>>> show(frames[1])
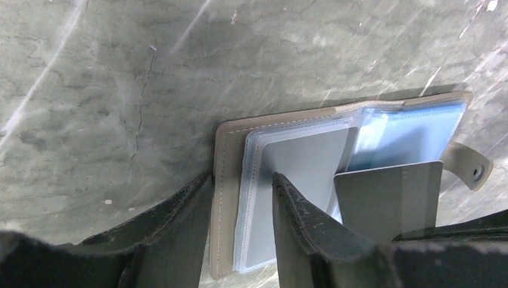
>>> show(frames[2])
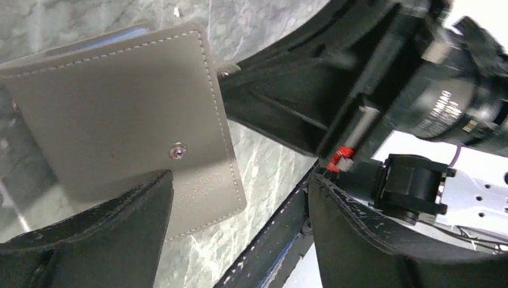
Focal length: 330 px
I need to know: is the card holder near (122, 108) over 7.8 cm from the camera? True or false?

true

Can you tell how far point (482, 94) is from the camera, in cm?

15.9 cm

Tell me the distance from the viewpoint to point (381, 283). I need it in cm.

6.5 cm

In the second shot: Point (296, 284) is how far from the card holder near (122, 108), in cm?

41.1 cm

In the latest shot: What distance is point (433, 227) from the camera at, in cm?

40.3 cm

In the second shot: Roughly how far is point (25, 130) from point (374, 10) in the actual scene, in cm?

15.5 cm

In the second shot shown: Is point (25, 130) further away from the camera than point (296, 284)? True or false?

false

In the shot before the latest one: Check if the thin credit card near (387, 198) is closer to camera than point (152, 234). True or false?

false

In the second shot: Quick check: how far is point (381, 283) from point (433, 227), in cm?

39.8 cm

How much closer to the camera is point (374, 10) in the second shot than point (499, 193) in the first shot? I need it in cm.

19.8 cm

